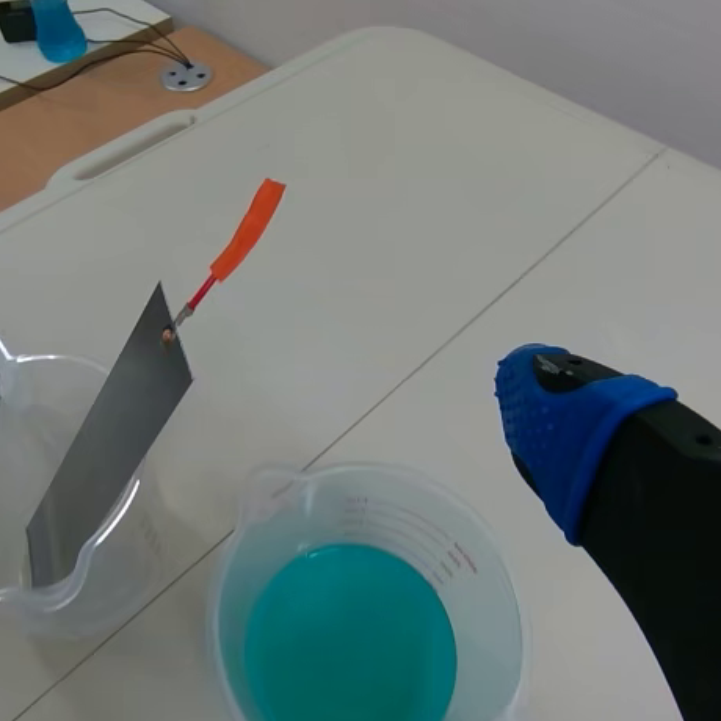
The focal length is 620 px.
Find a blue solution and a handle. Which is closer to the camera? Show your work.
Blue solution: at (60, 32), depth ≈ 88.1 cm
Handle: at (143, 138), depth ≈ 46.0 cm
Compare the depths: 46.0 < 88.1
Closer to the camera: handle
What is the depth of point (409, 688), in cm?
22.8
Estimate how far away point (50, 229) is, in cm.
39.0
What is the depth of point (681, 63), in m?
0.50
